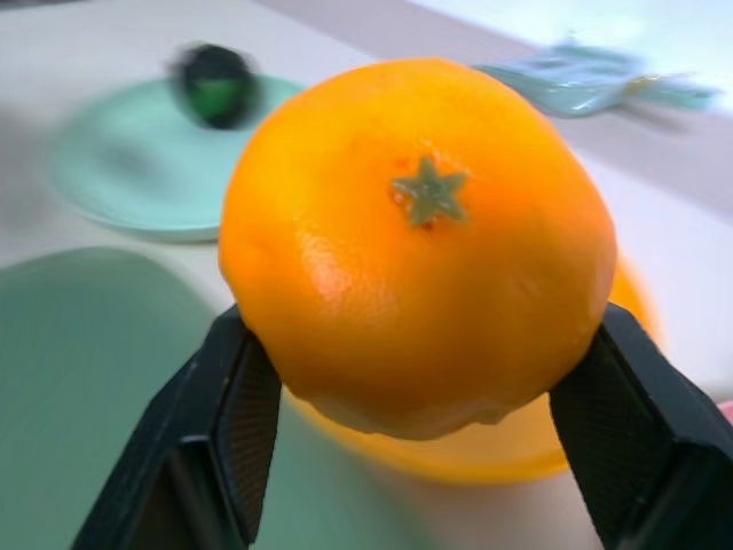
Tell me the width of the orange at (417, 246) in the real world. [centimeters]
5.7 cm
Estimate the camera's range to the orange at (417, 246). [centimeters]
6.1 cm
